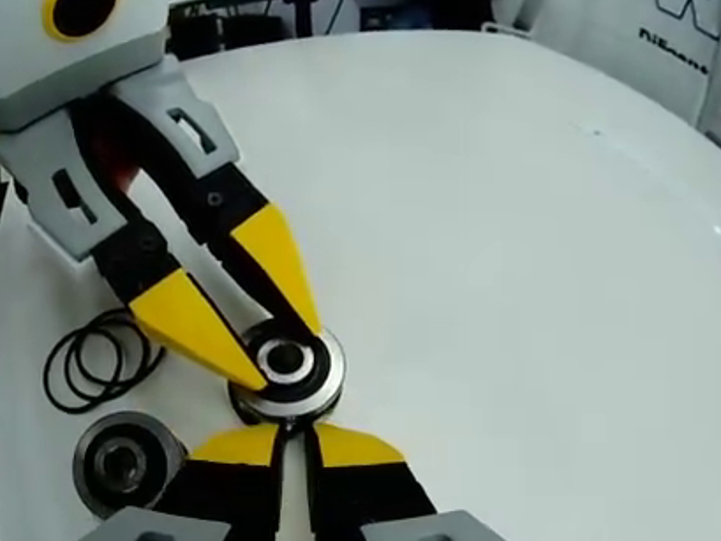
Estimate the distance from the camera to the spot at (x=535, y=13). I need it in mm.
1561 millimeters
Give me the range from the camera to the spot at (x=570, y=168). I need it in mm.
295 millimeters
Would the spot at (x=575, y=74) be more than 310 millimeters from the camera in this shot? Answer yes or no.
yes
Give me the difference in range between the spot at (x=362, y=275) and the spot at (x=74, y=460), the first being farther. I need it in mm.
99 millimeters
Which is farther away in this picture, the spot at (x=586, y=305) or the spot at (x=489, y=138)?
the spot at (x=489, y=138)
